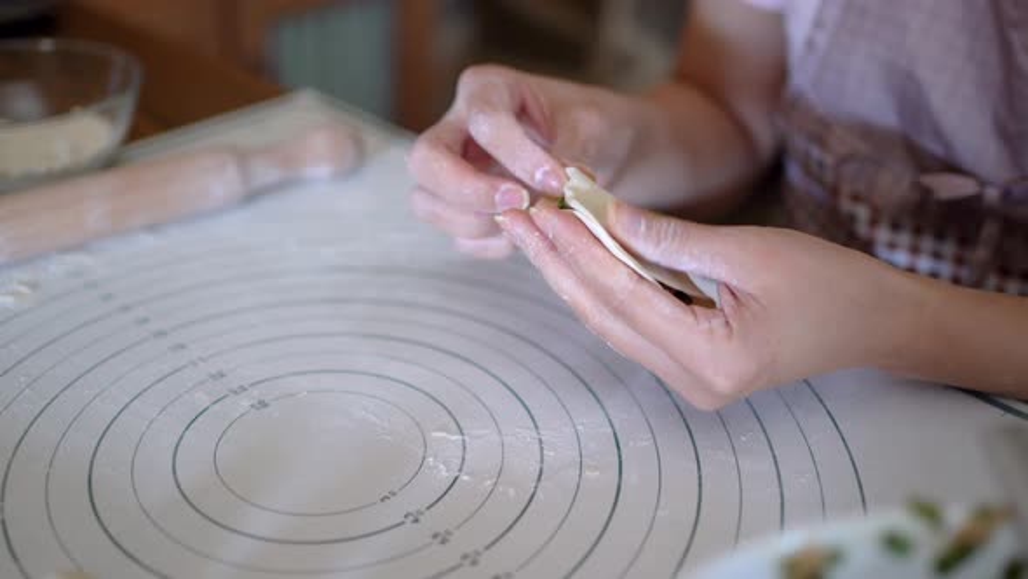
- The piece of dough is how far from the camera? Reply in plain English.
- 0.510 m or so.
